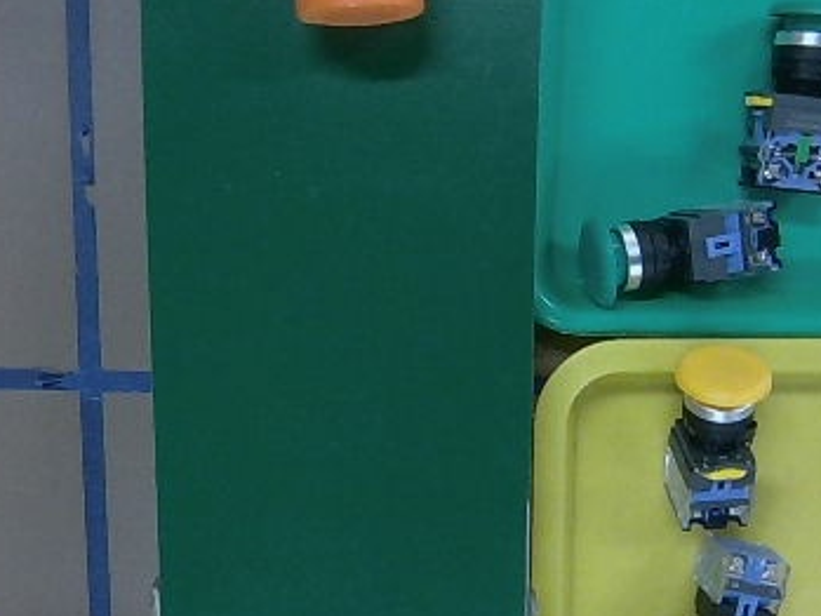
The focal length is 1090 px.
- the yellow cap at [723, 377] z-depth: 44.9 cm
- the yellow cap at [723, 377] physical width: 3.7 cm
